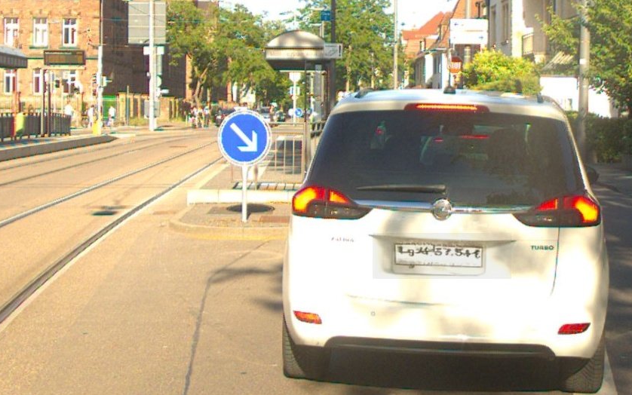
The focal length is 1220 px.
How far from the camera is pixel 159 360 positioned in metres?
7.60

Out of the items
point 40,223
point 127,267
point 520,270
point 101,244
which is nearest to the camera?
point 520,270

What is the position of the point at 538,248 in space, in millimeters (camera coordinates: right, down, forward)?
(1136, 249, 6207)

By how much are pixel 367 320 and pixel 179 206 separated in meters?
13.0

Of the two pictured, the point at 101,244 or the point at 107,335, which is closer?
the point at 107,335

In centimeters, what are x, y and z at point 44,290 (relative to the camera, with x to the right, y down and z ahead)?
(-229, 74, 1051)

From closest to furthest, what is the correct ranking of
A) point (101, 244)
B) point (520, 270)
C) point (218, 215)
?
point (520, 270)
point (101, 244)
point (218, 215)

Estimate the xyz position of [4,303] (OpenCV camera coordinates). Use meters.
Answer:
(-2.42, 0.78, 9.78)

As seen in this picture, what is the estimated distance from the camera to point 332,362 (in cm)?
632

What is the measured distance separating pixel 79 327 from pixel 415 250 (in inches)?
131

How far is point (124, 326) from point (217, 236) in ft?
19.6

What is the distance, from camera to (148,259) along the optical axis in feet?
41.3

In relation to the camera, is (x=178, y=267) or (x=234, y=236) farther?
(x=234, y=236)

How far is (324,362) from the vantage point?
20.9ft

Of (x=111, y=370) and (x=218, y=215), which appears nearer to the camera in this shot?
(x=111, y=370)

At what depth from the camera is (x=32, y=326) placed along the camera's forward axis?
8768 mm

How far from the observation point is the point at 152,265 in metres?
12.0

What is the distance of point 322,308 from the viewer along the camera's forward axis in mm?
6354

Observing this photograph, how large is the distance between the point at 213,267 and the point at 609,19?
25.9m

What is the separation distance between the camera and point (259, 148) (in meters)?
15.1

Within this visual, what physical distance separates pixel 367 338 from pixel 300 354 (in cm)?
59

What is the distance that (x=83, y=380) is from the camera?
7.03m

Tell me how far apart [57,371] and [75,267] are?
184 inches
